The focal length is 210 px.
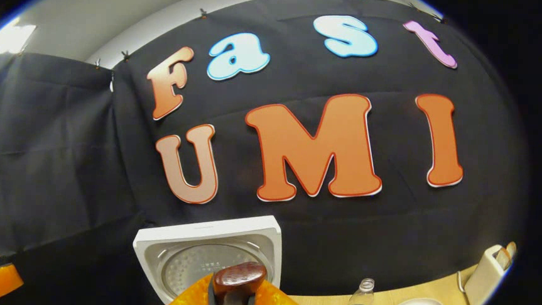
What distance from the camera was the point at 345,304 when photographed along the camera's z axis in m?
0.419

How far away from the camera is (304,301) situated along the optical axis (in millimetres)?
470

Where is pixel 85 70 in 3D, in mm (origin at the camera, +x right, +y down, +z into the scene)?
(-925, -581, 642)

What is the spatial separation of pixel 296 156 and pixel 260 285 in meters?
0.479

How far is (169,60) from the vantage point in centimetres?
72.3

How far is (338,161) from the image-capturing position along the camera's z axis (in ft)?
1.740

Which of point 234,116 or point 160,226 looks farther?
point 160,226

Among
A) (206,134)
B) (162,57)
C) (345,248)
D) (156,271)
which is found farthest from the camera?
(162,57)

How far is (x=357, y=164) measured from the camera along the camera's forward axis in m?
0.517

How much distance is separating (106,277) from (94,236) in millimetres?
205

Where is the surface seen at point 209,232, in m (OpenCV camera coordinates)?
(-0.083, 0.124, 0.247)

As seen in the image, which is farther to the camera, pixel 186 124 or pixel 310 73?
pixel 186 124

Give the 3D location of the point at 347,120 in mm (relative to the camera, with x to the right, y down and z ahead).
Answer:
(214, -105, 526)

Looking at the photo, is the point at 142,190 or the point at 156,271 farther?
the point at 142,190

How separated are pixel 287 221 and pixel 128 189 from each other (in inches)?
29.20

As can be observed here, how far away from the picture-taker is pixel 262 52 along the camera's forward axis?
609 millimetres

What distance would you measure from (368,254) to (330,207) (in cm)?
21.7

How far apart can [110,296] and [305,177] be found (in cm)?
93.3

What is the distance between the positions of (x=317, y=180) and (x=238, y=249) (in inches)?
13.45

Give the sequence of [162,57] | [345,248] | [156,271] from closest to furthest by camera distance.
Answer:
[156,271]
[345,248]
[162,57]

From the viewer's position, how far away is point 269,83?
1.958ft

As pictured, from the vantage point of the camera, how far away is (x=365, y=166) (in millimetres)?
511

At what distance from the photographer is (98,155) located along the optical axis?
65.1 cm
